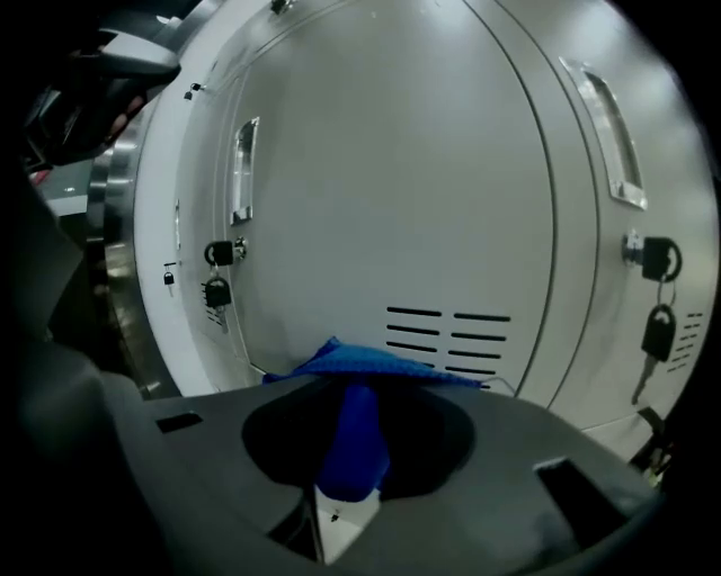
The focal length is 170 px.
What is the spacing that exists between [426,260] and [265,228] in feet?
0.406

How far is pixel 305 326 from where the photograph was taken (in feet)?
0.413

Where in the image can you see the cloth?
(361, 362)

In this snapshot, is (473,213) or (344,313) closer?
(473,213)

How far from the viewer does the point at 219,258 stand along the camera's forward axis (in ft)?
0.416

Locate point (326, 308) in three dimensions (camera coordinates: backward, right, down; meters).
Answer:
(-0.115, -0.025, 0.016)

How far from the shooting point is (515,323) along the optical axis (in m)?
0.073

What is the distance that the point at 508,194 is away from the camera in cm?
6.4

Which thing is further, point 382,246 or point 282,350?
point 282,350

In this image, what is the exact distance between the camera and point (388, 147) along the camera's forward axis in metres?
0.080

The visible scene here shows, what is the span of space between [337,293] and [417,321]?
0.172 ft

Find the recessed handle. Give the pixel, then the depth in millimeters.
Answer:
(246, 169), 123 millimeters

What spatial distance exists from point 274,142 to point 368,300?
0.485 feet

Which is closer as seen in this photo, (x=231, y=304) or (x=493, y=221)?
(x=493, y=221)

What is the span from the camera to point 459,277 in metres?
0.081

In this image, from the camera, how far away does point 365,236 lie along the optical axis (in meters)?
0.095

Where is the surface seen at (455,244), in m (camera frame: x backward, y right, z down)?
(-0.079, 0.048, -0.021)

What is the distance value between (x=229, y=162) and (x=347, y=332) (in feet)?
0.693

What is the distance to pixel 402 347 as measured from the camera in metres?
0.099

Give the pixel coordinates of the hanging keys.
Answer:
(653, 332)
